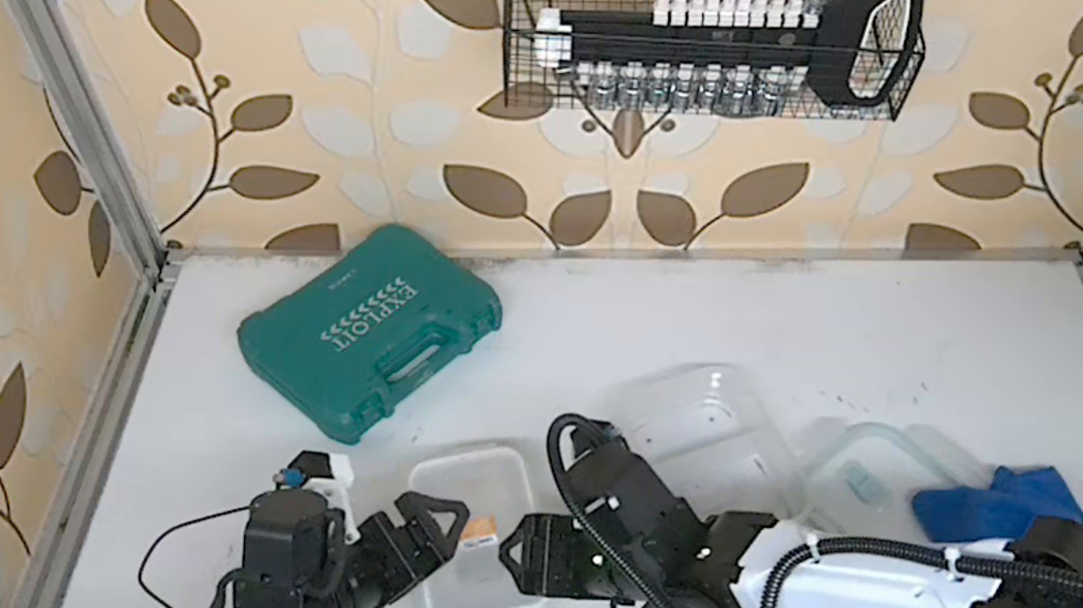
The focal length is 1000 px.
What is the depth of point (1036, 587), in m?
0.54
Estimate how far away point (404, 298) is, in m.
1.12
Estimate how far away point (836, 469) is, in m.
1.03
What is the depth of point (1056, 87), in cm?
108.6
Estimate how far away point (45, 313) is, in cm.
105.2
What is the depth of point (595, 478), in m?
0.70
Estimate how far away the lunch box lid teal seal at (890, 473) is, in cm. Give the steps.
Actual size ≈ 19.7 cm
Opposite edges: (792, 473), (988, 473)
Size in pixels = 988 − 792 = 196 px
Depth = focal length × actual size ÷ size in pixels = 1000 × 19.7 ÷ 196 = 100.5 cm
